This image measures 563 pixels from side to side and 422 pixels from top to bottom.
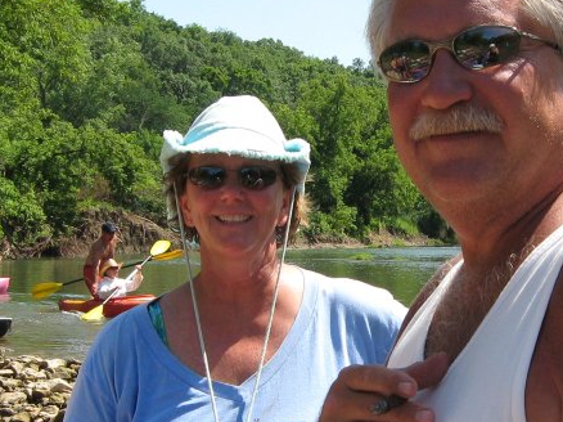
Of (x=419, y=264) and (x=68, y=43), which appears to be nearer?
(x=68, y=43)

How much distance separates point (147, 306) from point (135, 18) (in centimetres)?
3062

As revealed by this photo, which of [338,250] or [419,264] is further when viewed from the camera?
[338,250]

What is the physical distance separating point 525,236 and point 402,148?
8.8 inches

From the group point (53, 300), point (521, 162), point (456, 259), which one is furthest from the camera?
point (53, 300)

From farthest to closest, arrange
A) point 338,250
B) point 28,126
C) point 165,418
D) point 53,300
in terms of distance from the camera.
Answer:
point 338,250, point 28,126, point 53,300, point 165,418

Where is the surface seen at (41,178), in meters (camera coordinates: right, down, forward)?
(-10.31, -1.42, 47.66)

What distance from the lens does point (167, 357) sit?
241 cm

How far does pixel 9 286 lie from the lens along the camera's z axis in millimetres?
27176

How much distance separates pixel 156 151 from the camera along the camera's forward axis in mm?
70459

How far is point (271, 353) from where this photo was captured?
8.11ft

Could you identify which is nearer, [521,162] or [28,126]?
[521,162]

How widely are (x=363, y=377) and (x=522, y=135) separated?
375mm

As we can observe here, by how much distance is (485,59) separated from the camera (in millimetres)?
1400

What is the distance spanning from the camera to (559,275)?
46.0 inches

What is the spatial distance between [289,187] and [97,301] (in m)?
17.0

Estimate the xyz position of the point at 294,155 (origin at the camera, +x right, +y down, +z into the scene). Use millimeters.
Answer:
(34, -137, 2658)

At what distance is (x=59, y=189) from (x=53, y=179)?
0.53 meters

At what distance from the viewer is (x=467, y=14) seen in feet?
4.68

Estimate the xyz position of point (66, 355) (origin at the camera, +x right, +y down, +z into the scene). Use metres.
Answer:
(-2.97, 2.00, 15.26)

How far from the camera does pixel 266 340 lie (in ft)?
8.03

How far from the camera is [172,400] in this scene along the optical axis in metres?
2.34

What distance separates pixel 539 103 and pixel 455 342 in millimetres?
331
